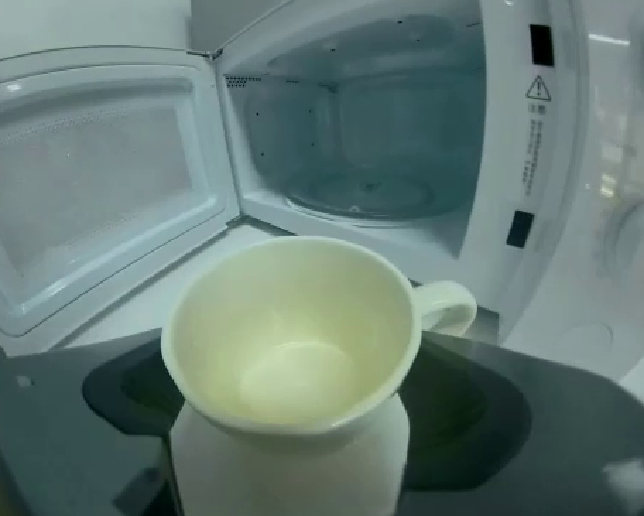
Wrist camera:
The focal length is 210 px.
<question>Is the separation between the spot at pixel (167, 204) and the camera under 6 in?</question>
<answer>no</answer>
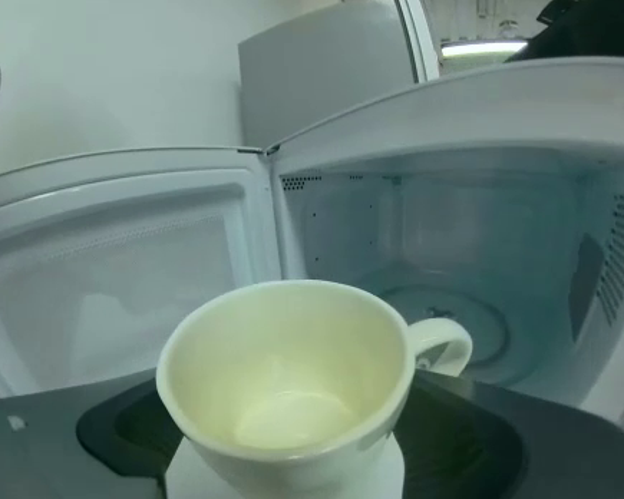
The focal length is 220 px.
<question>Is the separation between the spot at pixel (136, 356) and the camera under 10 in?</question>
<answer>yes</answer>
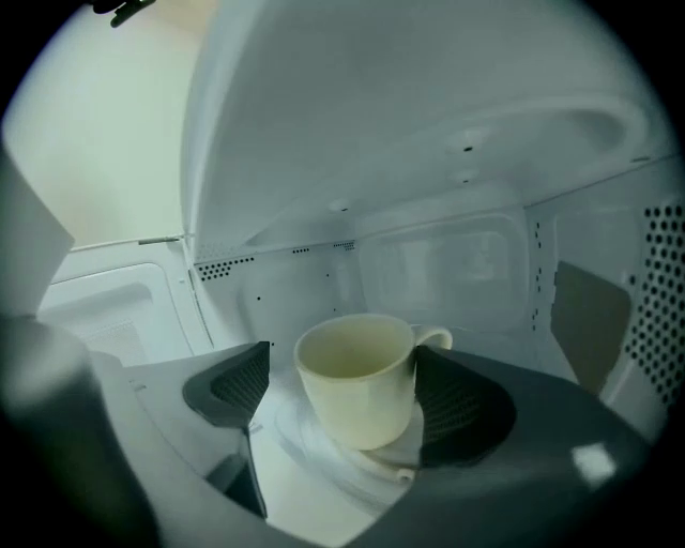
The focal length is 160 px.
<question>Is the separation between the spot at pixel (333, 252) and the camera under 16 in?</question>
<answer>yes</answer>
